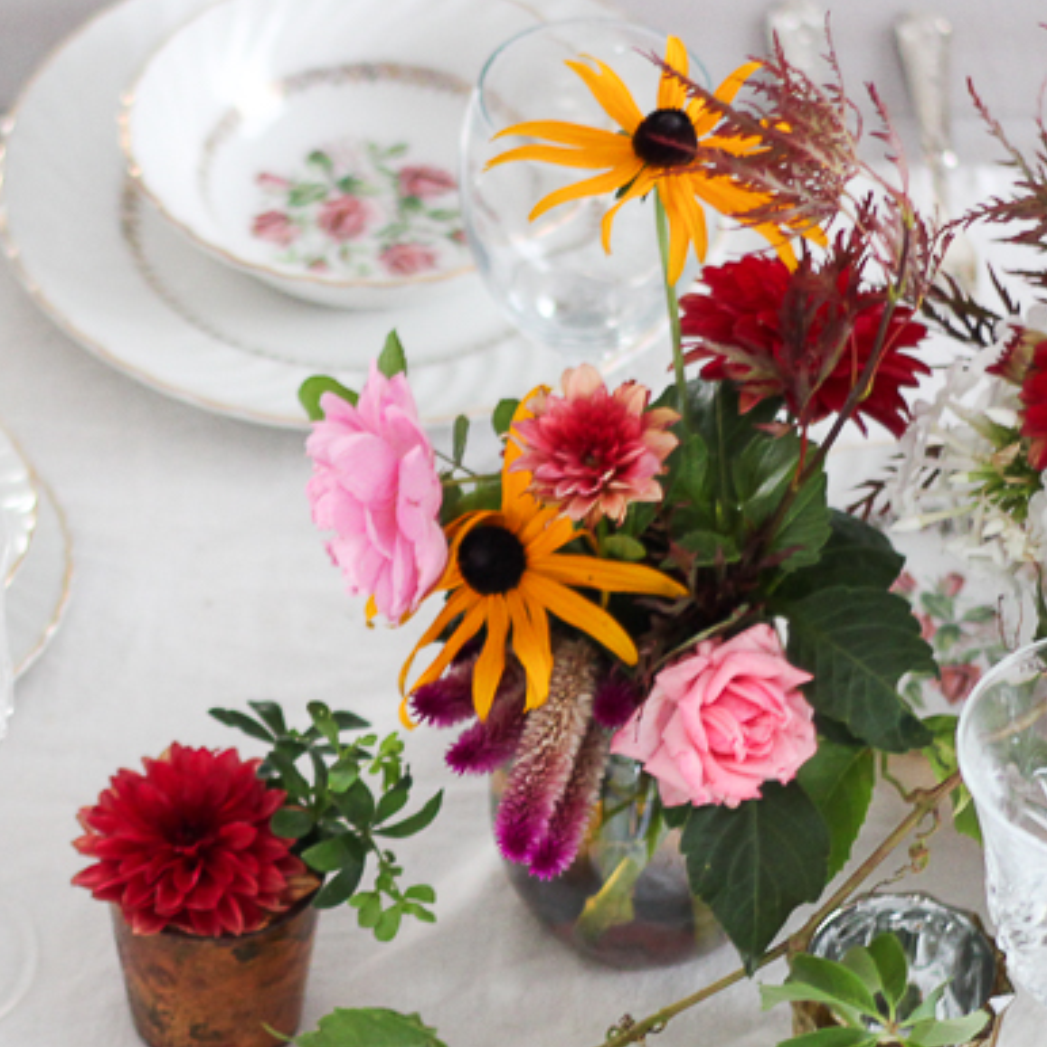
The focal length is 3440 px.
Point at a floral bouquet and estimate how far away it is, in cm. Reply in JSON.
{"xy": [668, 514], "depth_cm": 96.0}
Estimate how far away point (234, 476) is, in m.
1.241
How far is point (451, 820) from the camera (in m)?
1.136
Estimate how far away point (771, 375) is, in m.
0.922
